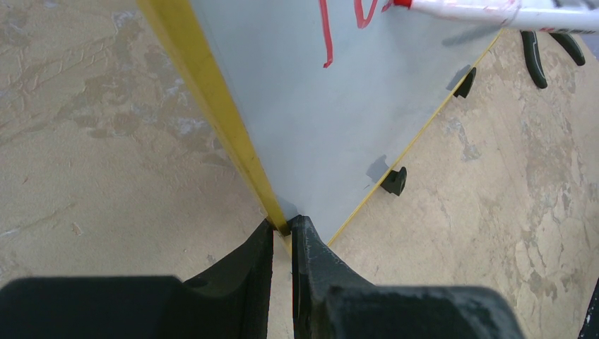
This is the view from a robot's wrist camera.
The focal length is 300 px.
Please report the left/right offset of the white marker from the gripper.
8.1 cm right
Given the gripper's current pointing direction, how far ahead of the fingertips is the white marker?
1.5 cm
